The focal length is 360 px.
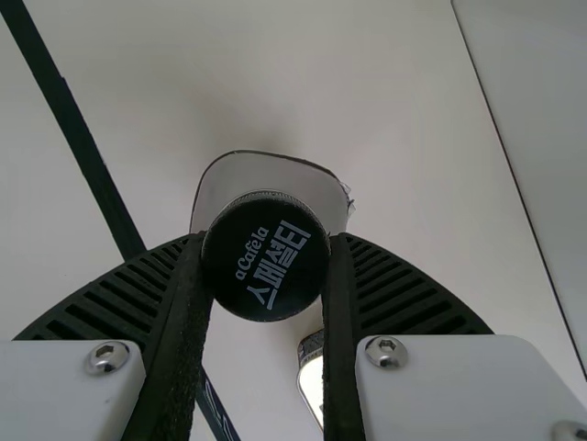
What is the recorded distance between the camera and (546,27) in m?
0.22

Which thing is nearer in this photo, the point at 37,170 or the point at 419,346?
the point at 419,346

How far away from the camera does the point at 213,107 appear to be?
11.04 inches

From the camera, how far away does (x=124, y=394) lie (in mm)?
58

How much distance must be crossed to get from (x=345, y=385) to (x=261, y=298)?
51mm

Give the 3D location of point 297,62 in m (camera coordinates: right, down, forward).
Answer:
(0.003, -0.122, 0.280)

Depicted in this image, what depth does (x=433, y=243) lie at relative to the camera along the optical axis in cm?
30.0

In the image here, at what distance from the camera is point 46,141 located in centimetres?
27.7

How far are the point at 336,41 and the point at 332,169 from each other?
9.9cm

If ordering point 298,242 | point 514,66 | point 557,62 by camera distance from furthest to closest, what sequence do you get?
point 514,66, point 557,62, point 298,242

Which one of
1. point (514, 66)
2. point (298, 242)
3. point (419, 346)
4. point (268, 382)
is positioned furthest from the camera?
point (268, 382)

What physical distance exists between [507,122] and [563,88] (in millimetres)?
57

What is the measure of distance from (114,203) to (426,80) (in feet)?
0.88

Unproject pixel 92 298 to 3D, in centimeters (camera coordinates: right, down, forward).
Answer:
(-4.8, 1.9, 8.5)

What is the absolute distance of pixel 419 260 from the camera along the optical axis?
301 mm

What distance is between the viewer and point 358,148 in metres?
0.29

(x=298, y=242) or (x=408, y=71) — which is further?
(x=408, y=71)

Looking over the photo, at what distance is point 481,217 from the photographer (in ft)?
0.98

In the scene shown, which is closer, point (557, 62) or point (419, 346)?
point (419, 346)

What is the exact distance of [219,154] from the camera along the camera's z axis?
28.4 cm

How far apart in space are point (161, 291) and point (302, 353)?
21.4 centimetres

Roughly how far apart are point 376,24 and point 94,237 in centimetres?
27.9

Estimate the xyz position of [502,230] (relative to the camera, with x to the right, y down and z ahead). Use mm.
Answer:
(176, 9, 302)
